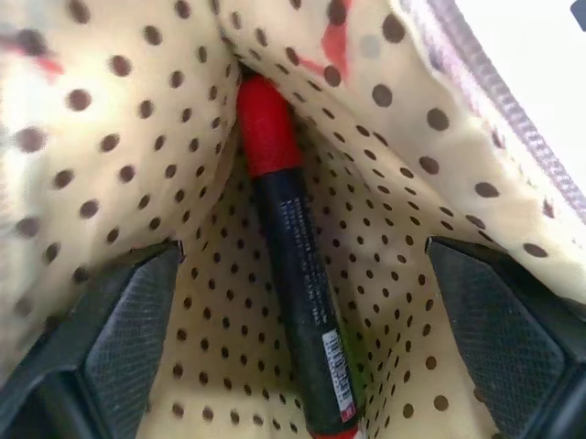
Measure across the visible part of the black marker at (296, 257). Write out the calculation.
Physical size: about 1.6 cm
Edges: (271, 264), (317, 253)
Size in pixels = sqrt((317 - 271)^2 + (264 - 253)^2) = 47 px
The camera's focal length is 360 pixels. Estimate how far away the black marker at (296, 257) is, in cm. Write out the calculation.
Depth = focal length * physical size / size in pixels = 360 * 1.6 / 47 = 12.3 cm
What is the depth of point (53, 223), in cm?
6.6
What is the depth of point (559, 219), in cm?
6.2
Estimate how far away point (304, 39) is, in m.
0.070
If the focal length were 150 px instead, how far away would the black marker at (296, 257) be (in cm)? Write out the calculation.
Depth = focal length * physical size / size in pixels = 150 * 1.6 / 47 = 5.1 cm
